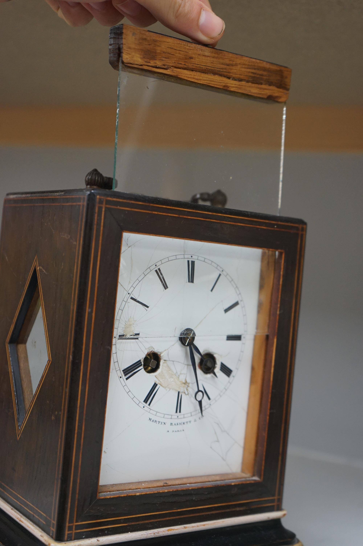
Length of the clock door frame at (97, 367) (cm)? approx. 14.9 centimeters
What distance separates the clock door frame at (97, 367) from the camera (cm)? approx. 42.0 centimeters
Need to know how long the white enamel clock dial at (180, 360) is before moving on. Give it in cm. approx. 11.3 centimeters
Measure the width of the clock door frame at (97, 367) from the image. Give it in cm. approx. 10.0 centimeters
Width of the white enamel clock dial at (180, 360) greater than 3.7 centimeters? yes
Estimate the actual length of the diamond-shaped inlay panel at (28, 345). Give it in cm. approx. 7.8 centimeters
